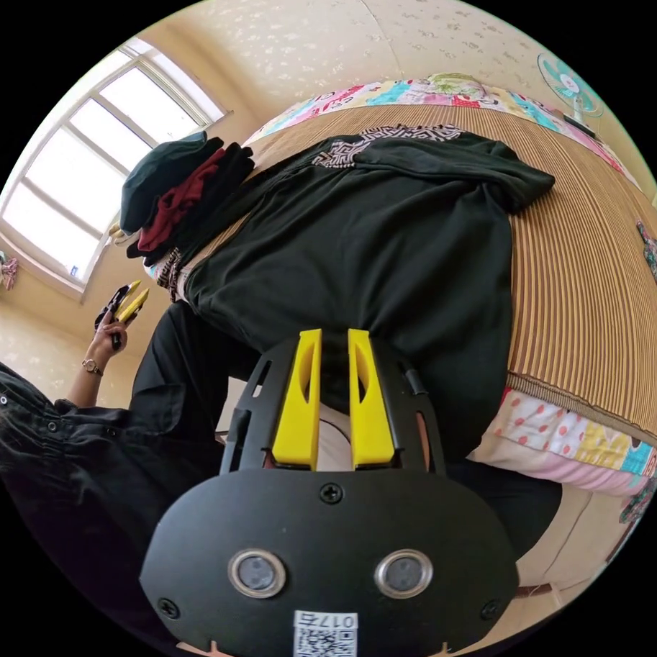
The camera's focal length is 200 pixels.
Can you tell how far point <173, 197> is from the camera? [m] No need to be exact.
That's 0.46 m.

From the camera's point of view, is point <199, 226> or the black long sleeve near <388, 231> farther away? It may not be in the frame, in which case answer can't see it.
Point <199, 226> lies farther out.

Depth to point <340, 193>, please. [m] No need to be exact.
It's about 0.31 m away.

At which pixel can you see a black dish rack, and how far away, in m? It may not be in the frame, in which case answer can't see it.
can't see it

